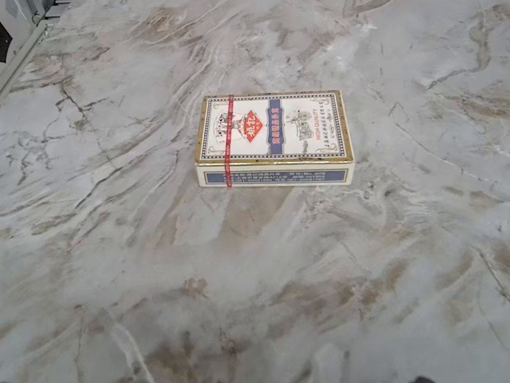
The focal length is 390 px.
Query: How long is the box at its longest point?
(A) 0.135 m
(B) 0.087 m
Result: B
